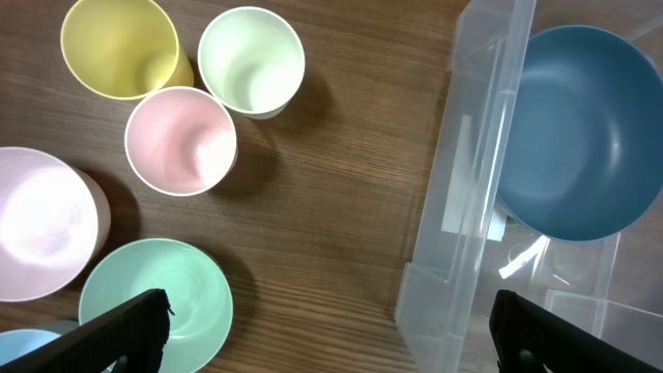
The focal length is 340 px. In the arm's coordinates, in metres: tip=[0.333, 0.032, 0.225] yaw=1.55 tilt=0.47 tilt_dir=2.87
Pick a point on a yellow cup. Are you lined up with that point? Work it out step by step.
Yellow cup: at (122, 52)
Spot straight below the gripper: (300, 221)
Offset right in the image ~ -0.151 m
Offset up in the image ~ 0.147 m
Image right, in the arm's axes = (cos(yaw), sin(yaw)) = (cos(1.55), sin(1.55)) = (0.021, 1.000)
Image up, in the arm's axes = (-sin(yaw), cos(yaw)) = (-1.000, 0.021)
Move = offset right * image right + offset up * image up = -0.151 * (0.021, 1.000) + 0.147 * (-1.000, 0.021) = (-0.150, -0.148) m
Goal = tip + move = (0.333, 0.032) + (-0.150, -0.148) = (0.183, -0.116) m
Distance to move = sqrt((-0.150)**2 + (-0.148)**2) = 0.211 m
Lined up (within 0.02 m)? 0.211 >= 0.02, so no
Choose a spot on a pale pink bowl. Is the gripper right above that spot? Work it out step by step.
Pale pink bowl: at (180, 138)
Spot straight below the gripper: (300, 221)
Offset right in the image ~ -0.110 m
Offset up in the image ~ 0.078 m
Image right, in the arm's axes = (cos(yaw), sin(yaw)) = (cos(1.55), sin(1.55)) = (0.021, 1.000)
Image up, in the arm's axes = (-sin(yaw), cos(yaw)) = (-1.000, 0.021)
Move = offset right * image right + offset up * image up = -0.110 * (0.021, 1.000) + 0.078 * (-1.000, 0.021) = (-0.080, -0.108) m
Goal = tip + move = (0.333, 0.032) + (-0.080, -0.108) = (0.253, -0.076) m
Distance to move = sqrt((-0.080)**2 + (-0.108)**2) = 0.134 m
Lined up (within 0.02 m)? 0.134 >= 0.02, so no
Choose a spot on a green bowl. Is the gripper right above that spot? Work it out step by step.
Green bowl: at (160, 263)
Spot straight below the gripper: (300, 221)
Offset right in the image ~ -0.130 m
Offset up in the image ~ -0.039 m
Image right, in the arm's axes = (cos(yaw), sin(yaw)) = (cos(1.55), sin(1.55)) = (0.021, 1.000)
Image up, in the arm's axes = (-sin(yaw), cos(yaw)) = (-1.000, 0.021)
Move = offset right * image right + offset up * image up = -0.130 * (0.021, 1.000) + (-0.039) * (-1.000, 0.021) = (0.036, -0.131) m
Goal = tip + move = (0.333, 0.032) + (0.036, -0.131) = (0.369, -0.099) m
Distance to move = sqrt(0.036**2 + (-0.131)**2) = 0.136 m
Lined up (within 0.02 m)? 0.136 >= 0.02, so no
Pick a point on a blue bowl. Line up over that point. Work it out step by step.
Blue bowl: at (581, 180)
Spot straight below the gripper: (300, 221)
Offset right in the image ~ 0.303 m
Offset up in the image ~ 0.043 m
Image right, in the arm's axes = (cos(yaw), sin(yaw)) = (cos(1.55), sin(1.55)) = (0.021, 1.000)
Image up, in the arm's axes = (-sin(yaw), cos(yaw)) = (-1.000, 0.021)
Move = offset right * image right + offset up * image up = 0.303 * (0.021, 1.000) + 0.043 * (-1.000, 0.021) = (-0.037, 0.304) m
Goal = tip + move = (0.333, 0.032) + (-0.037, 0.304) = (0.296, 0.336) m
Distance to move = sqrt((-0.037)**2 + 0.304**2) = 0.306 m
Lined up to begin with (within 0.02 m)? 0.306 >= 0.02, so no
